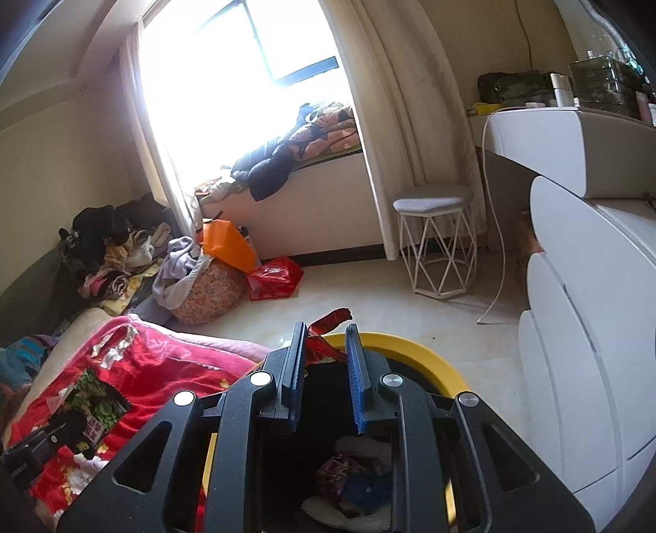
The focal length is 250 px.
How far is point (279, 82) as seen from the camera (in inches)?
67.06

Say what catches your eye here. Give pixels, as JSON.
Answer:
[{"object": "wire-legged stool", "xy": [438, 246]}, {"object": "red wrapper", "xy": [328, 324]}, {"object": "white dresser", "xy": [586, 328]}]

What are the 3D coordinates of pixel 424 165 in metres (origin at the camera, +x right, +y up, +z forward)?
(0.470, 0.499, 1.062)

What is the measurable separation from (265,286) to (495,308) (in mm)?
1273

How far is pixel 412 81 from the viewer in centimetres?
85.0

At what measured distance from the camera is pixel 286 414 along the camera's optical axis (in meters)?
0.07

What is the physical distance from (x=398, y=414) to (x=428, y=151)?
1.21 m

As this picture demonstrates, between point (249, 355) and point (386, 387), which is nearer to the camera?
point (386, 387)

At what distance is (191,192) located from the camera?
1.72 m

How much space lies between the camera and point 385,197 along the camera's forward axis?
1072 mm

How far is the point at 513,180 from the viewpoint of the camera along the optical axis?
0.91 metres

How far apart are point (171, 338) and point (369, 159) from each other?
980 millimetres

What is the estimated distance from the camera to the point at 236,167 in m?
1.61

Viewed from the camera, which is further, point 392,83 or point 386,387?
point 392,83

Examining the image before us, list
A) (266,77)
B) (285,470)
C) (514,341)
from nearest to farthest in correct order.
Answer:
(285,470)
(514,341)
(266,77)

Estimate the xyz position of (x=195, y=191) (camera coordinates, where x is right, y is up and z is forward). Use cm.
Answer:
(-106.3, 63.1, 177.3)

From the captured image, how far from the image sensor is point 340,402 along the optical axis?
0.31m

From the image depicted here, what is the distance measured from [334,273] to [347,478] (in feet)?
4.33
